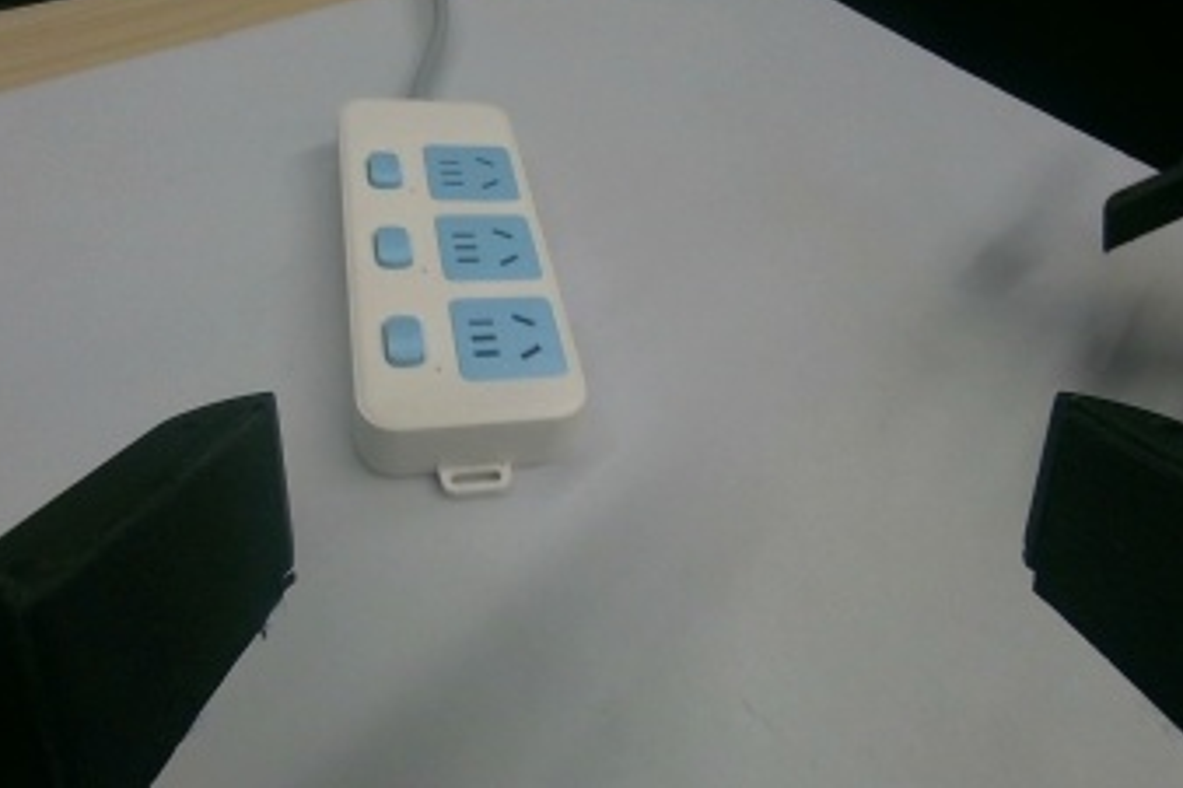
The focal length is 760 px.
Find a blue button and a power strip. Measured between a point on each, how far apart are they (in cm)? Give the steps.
Blue button: at (400, 327), depth ≈ 23.8 cm
Power strip: at (467, 372), depth ≈ 23.5 cm
Gap across the image ≈ 2.6 cm
Depth gap = 23.8 - 23.5 = 0.3 cm
Straight-line distance = √(gap across the image² + depth gap²) = √(2.6² + 0.3²) = 2.6 cm
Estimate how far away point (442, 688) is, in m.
0.206
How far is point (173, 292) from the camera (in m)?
0.267
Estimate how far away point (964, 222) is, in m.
0.402
